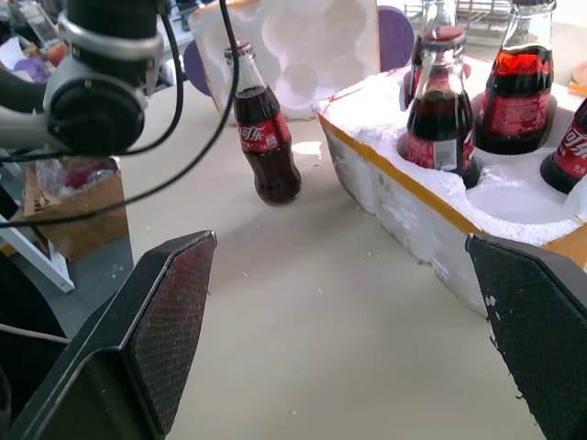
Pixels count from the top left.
**Can the hand, opened 2 cm, get around the bottle located at (263, 132)? True or false?**
False

